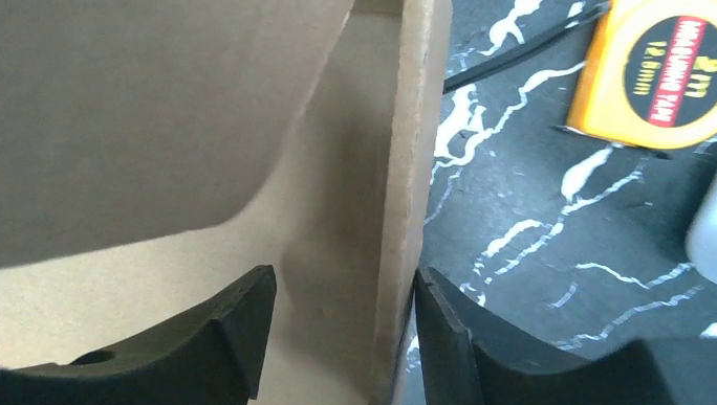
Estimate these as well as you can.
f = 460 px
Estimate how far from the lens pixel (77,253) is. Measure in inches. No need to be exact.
approx. 8 in

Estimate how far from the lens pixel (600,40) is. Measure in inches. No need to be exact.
approx. 7 in

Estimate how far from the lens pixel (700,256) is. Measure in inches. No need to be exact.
approx. 7 in

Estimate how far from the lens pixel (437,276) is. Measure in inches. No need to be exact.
approx. 5 in

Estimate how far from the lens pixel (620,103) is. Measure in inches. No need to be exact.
approx. 7 in

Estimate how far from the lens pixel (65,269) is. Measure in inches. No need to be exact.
approx. 8 in

